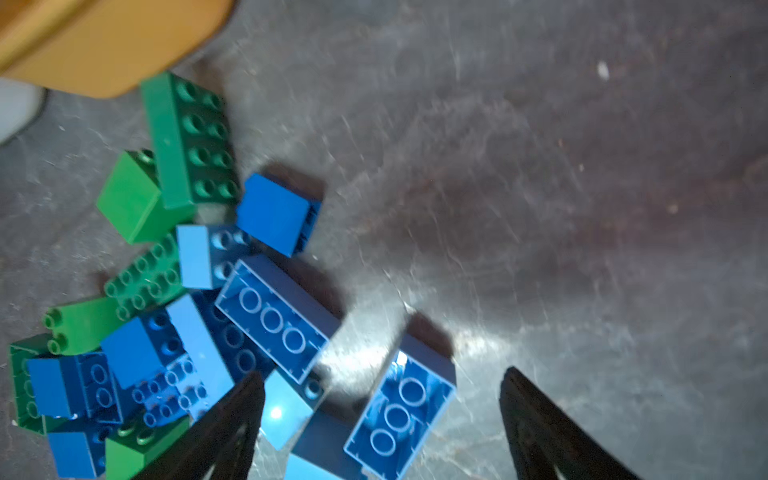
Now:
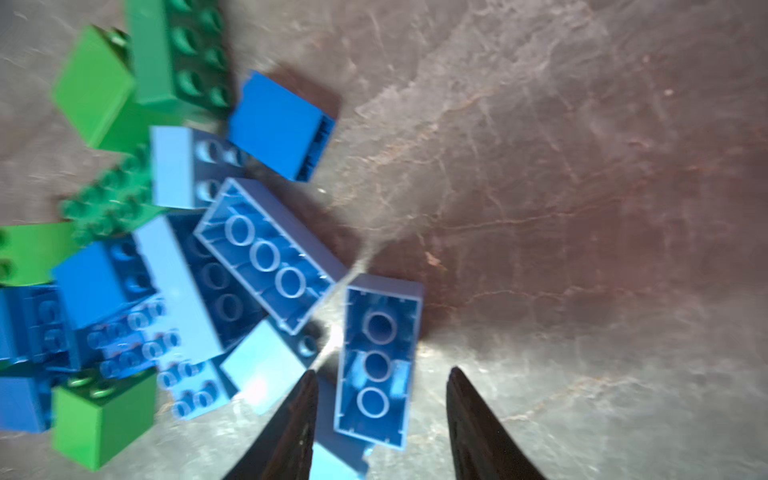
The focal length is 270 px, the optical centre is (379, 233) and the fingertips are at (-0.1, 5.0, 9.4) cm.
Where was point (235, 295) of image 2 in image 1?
[249, 350]
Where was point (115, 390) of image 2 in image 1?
[155, 437]
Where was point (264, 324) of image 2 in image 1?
[275, 373]
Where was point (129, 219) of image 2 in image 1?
[160, 295]
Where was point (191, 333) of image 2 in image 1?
[215, 385]
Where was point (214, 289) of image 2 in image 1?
[232, 347]
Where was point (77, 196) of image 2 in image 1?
[118, 278]
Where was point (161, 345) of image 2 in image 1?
[190, 397]
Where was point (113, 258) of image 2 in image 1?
[149, 329]
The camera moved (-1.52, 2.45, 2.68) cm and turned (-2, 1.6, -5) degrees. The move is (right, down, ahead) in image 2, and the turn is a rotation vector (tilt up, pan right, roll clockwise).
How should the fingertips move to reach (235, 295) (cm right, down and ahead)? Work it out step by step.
Match in image 1: (249, 350)
Lens distortion: small, but non-square pixels can throw off triangulation
Estimated depth ≈ 14.2 cm
Right of the camera ≈ -7.6 cm
Down from the camera ≈ 3.0 cm
From the fingertips = (right, down, depth) - fingertips = (-7.6, 3.0, 14.2) - (-0.1, 5.0, 9.4) = (-7.5, -2.0, 4.8) cm
If I closed now, would that point be between the fingertips? no
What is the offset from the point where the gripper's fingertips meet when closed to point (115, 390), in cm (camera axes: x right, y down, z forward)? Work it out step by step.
Match in image 1: (155, 437)
Lens distortion: small, but non-square pixels can throw off triangulation
Estimated depth ≈ 15.1 cm
Right of the camera ≈ -14.8 cm
Down from the camera ≈ 8.3 cm
From the fingertips = (right, down, depth) - fingertips = (-14.8, 8.3, 15.1) - (-0.1, 5.0, 9.4) = (-14.7, 3.3, 5.7) cm
If I closed now, would that point be between the fingertips? no
